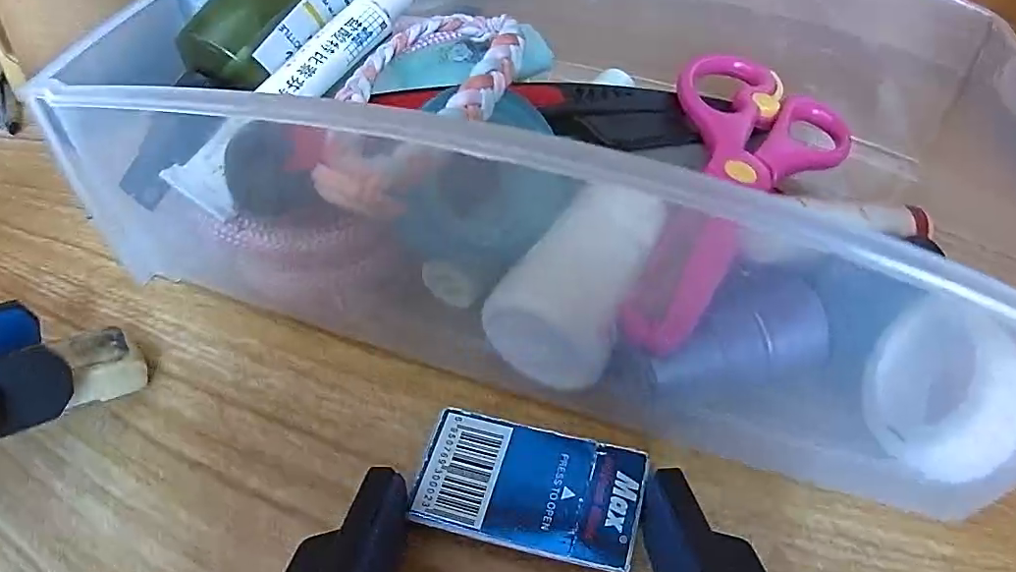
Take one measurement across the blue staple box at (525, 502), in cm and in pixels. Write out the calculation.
Actual size ≈ 2.7 cm
Opposite edges: (514, 552), (544, 428)
Size in the image = √((544 − 514)² + (552 − 428)²) = 128 px
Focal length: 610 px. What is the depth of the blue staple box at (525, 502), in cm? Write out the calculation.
Depth = focal length × actual size ÷ size in the image = 610 × 2.7 ÷ 128 = 12.9 cm
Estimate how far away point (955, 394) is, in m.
0.086
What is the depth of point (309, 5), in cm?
14.3
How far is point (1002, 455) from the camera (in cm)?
9.2
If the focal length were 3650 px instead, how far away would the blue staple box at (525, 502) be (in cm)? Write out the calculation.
Depth = focal length × actual size ÷ size in the image = 3650 × 2.7 ÷ 128 = 77.0 cm
